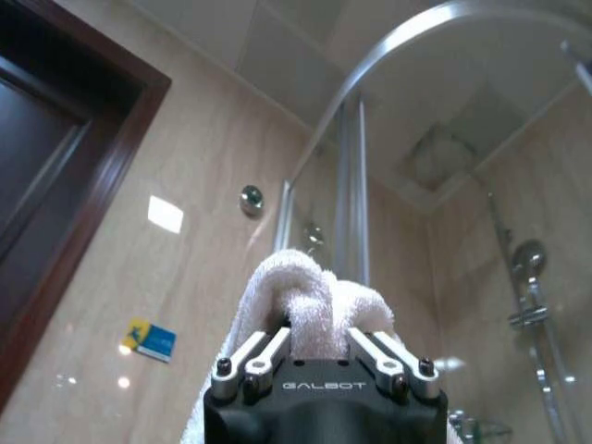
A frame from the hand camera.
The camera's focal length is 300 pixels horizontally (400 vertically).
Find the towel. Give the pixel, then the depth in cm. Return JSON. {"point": [310, 301], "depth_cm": 17.3}
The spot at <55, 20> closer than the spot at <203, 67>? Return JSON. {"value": true}
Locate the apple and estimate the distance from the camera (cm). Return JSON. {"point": null, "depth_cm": null}
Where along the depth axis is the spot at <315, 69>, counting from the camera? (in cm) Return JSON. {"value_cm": 128.8}
